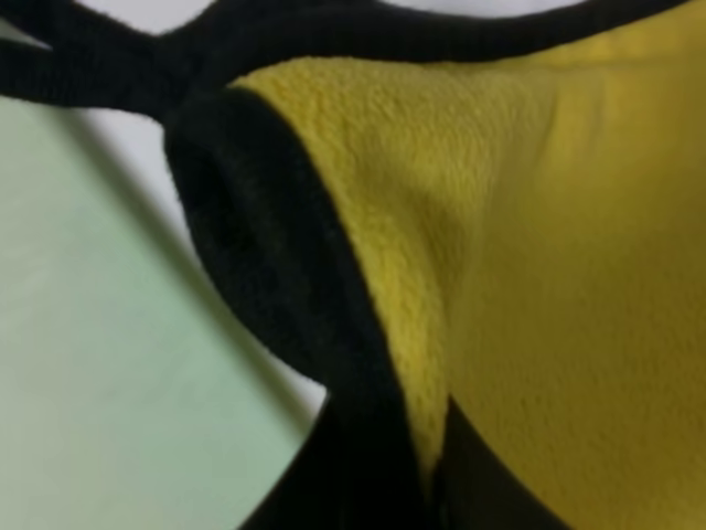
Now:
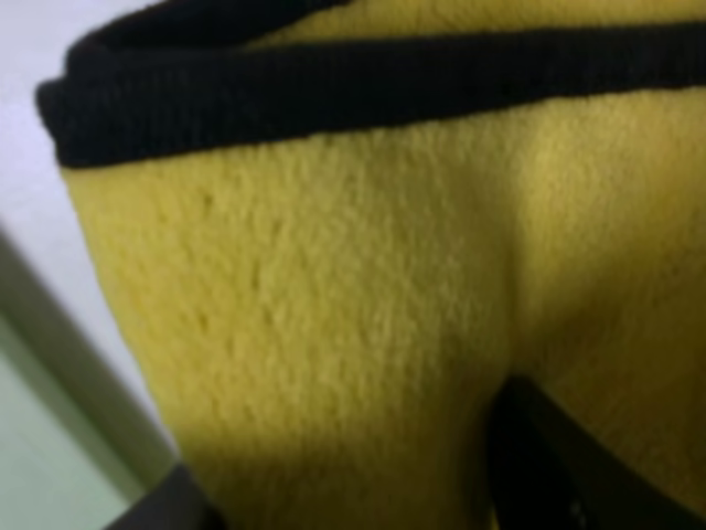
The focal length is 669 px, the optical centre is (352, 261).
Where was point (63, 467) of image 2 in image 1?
[264, 452]
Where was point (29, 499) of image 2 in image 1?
[236, 481]
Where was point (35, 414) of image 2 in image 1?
[247, 412]
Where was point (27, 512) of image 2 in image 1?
[233, 492]
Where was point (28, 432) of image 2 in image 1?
[240, 427]
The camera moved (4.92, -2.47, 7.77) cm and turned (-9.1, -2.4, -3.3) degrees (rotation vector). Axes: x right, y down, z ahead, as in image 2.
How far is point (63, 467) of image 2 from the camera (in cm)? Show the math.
In image 1: (264, 452)
Lens distortion: small
Without the rotation = (264, 452) rotated by (9.1, 2.4, 3.3) degrees = (287, 336)
Shift in x = 287 − 63 = 224 px
Pixels from centre = 287 − 352 = -65 px
Depth = (focal length × move right − pixels from centre × move ahead) / shift = (669 × 4.92 − (-65) × 7.77) / 224 = (3291.48 − (-505.05)) / 224 = 3796.53 / 224 = 16.9 cm
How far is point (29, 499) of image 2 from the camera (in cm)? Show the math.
In image 1: (236, 481)
Lens distortion: small
Without the rotation = (236, 481) rotated by (9.1, 2.4, 3.3) degrees = (260, 361)
Shift in x = 260 − 29 = 231 px
Pixels from centre = 260 − 352 = -92 px
Depth = (focal length × move right − pixels from centre × move ahead) / shift = (669 × 4.92 − (-92) × 7.77) / 231 = (3291.48 − (-714.84)) / 231 = 4006.32 / 231 = 17.3 cm
